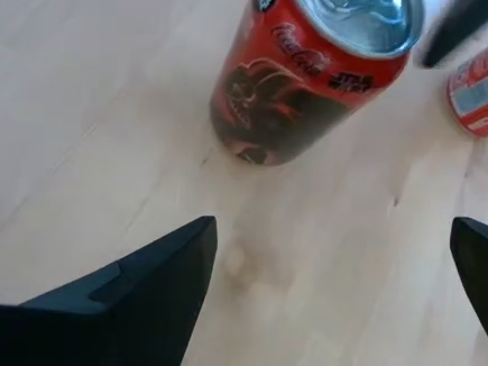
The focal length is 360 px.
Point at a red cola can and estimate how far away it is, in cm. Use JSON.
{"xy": [332, 25], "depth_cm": 11.6}
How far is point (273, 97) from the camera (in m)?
0.147
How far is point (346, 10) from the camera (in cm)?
11.9
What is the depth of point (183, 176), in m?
0.203
